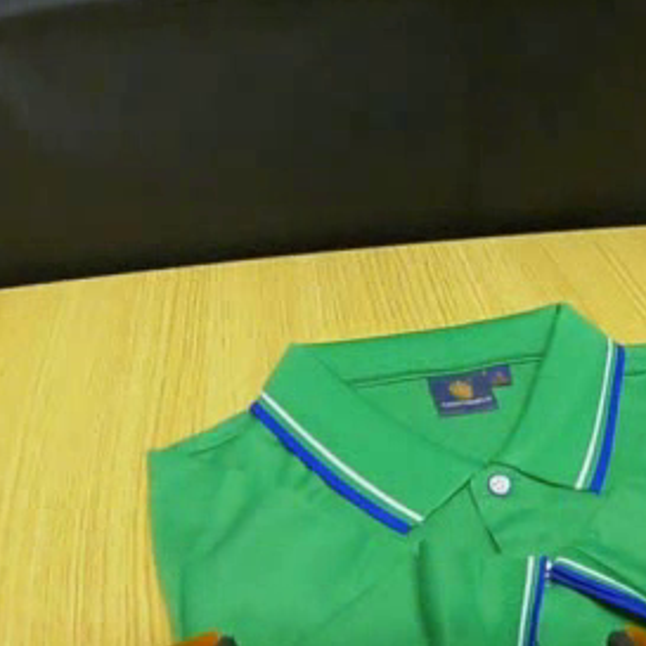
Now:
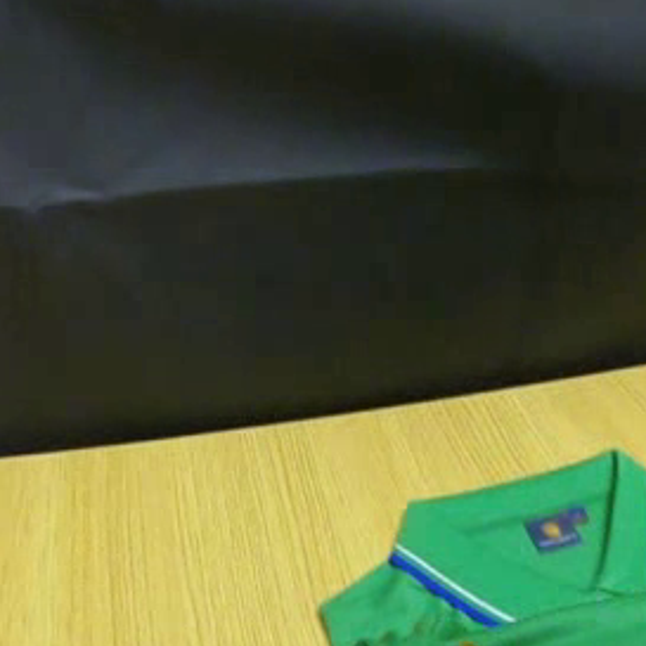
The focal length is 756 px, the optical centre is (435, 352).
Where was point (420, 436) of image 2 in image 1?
[336, 284]
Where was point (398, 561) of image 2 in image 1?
[259, 412]
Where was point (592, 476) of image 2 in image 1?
[526, 332]
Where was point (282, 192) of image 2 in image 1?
[174, 8]
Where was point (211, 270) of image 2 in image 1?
[102, 96]
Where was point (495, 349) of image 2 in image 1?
[437, 197]
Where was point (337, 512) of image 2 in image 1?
[213, 358]
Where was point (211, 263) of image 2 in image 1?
[102, 88]
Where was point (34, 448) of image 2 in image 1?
out of view
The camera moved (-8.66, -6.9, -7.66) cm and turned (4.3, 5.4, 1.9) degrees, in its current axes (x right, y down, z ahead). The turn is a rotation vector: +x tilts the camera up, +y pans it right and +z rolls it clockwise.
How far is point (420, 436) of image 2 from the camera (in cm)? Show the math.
In image 1: (336, 284)
Lens distortion: too large to triangulate
Depth ≈ 49.5 cm
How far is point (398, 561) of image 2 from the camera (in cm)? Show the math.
In image 1: (259, 412)
Lens distortion: too large to triangulate
Depth ≈ 38.6 cm
